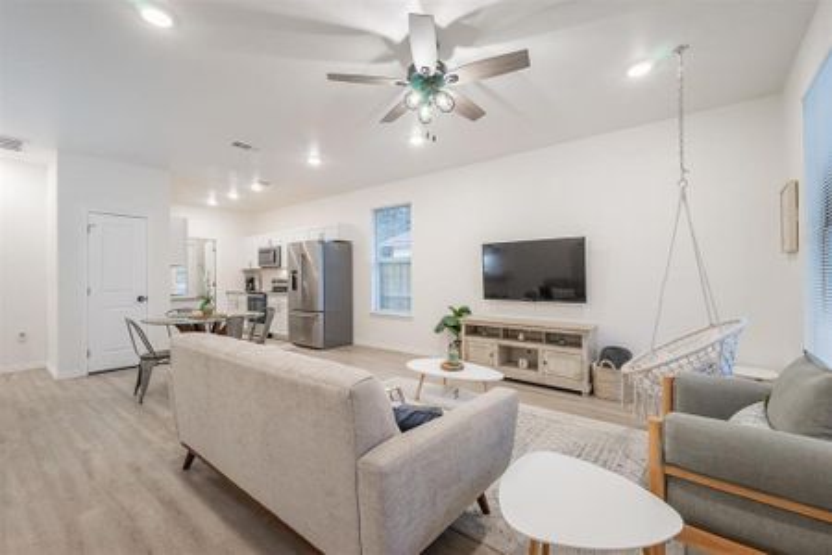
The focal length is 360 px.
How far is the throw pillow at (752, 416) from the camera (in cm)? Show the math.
Edges: (729, 419), (767, 419)
Physical size: about 16.1 cm
Size in pixels = 767 - 729 = 38 px
Depth = focal length * physical size / size in pixels = 360 * 16.1 / 38 = 152.5 cm
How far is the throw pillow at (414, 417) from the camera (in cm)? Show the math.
Edges: (397, 426), (442, 408)
Physical size: about 21.0 cm
Size in pixels = sqrt((442 - 397)^2 + (426 - 408)^2) = 48 px
Depth = focal length * physical size / size in pixels = 360 * 21.0 / 48 = 157.5 cm
